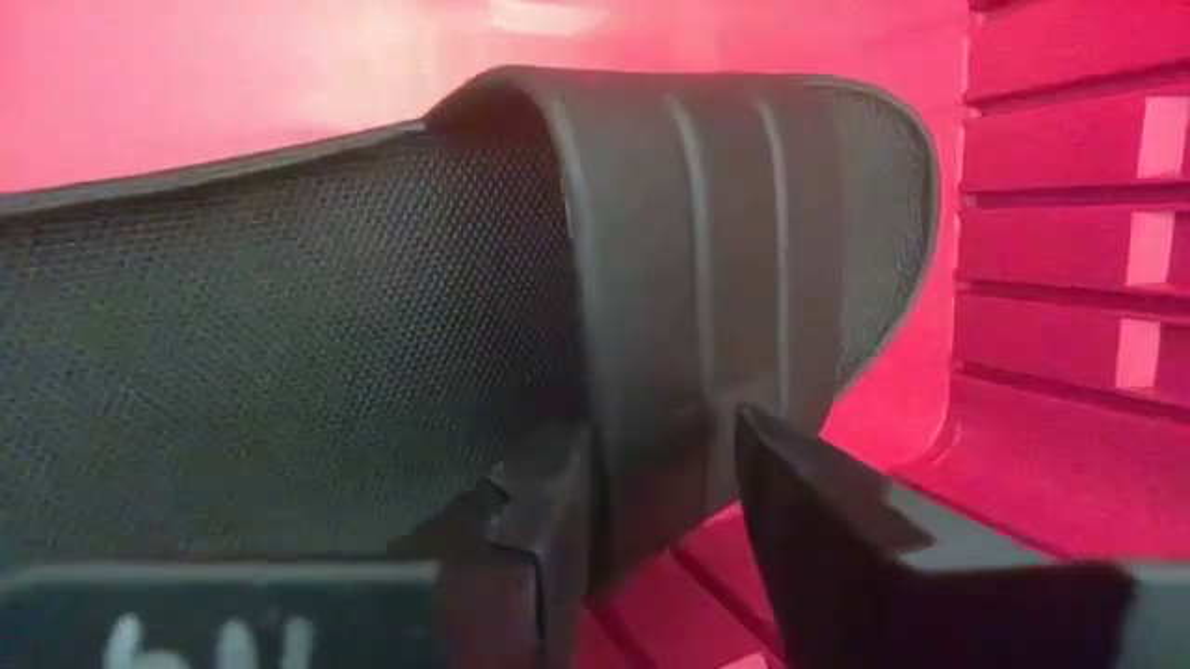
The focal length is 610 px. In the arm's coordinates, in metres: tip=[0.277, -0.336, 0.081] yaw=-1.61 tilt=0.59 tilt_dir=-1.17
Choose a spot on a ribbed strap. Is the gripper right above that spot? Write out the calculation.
Ribbed strap: pixel (662, 463)
Going straight down, the gripper lands at: (652, 433)
Gap right in the image: about 0.000 m
Gap up in the image: about -0.004 m
Image right, in the arm's axes = (cos(yaw), sin(yaw)) = (cos(-1.61), sin(-1.61)) = (-0.039, -0.999)
Image up, in the arm's axes = (-sin(yaw), cos(yaw)) = (0.999, -0.039)
Move = gap right * image right + gap up * image up = 0.000 * (-0.039, -0.999) + (-0.004) * (0.999, -0.039) = (-0.004, 0.000) m
New position = tip + move = (0.277, -0.336) + (-0.004, 0.000) = (0.273, -0.336) m
Length of the move = sqrt((-0.004)^2 + 0.000^2) = 0.004 m
Lined up (within 0.02 m)? 0.004 < 0.02, so yes
